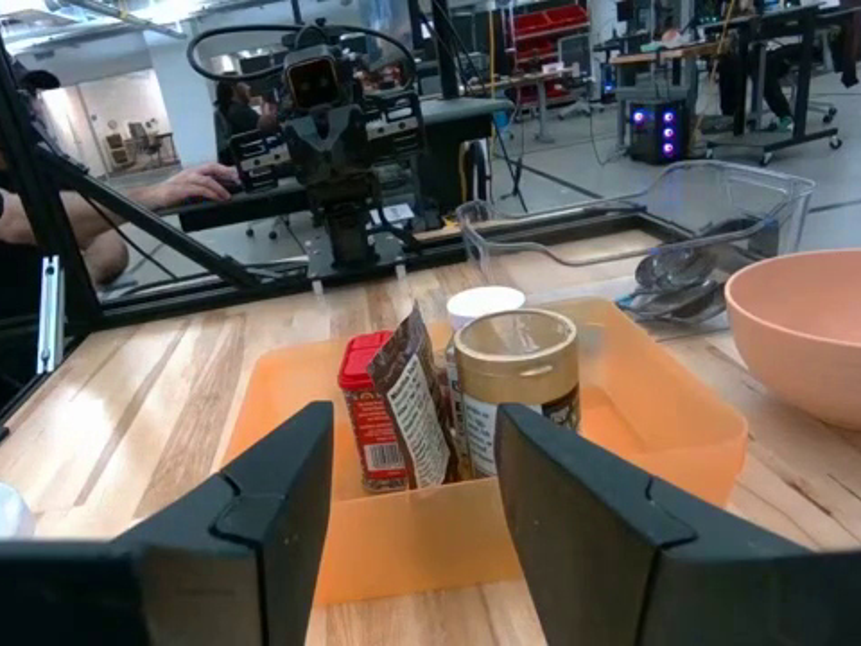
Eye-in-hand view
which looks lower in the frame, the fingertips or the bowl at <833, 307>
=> the fingertips
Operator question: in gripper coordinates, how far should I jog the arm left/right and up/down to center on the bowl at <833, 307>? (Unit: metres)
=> 0.307 m to the right / 0.070 m down
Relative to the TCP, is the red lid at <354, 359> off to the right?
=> no
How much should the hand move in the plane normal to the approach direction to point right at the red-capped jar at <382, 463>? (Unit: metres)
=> 0.003 m to the right / 0.150 m down
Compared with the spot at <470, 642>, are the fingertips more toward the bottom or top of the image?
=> top
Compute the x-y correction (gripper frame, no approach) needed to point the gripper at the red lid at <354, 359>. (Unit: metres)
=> 0.015 m to the left / 0.090 m down
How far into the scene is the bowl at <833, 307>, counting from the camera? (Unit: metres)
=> 0.390 m
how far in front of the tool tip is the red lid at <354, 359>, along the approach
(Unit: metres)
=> 0.233 m
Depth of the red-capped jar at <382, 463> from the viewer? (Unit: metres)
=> 0.360 m
